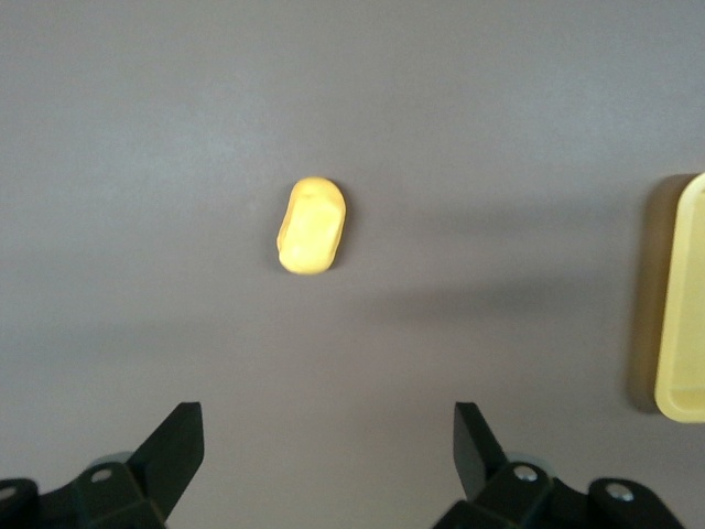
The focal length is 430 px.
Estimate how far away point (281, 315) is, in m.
0.45
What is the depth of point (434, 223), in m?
0.43
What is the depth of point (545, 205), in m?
0.42
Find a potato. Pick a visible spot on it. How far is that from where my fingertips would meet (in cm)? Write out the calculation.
Where the fingertips would meet: at (329, 430), depth ≈ 16.4 cm
Potato: at (311, 227), depth ≈ 39.0 cm
Forward = object depth - fingertip depth = 39.0 - 16.4 = 22.6 cm
Right of the fingertips ≈ -3.0 cm
Down from the fingertips ≈ -10.0 cm
Distance = √(forward² + right² + down²) = √(22.6² + (-3.0)² + (-10.0)²) = 24.9 cm
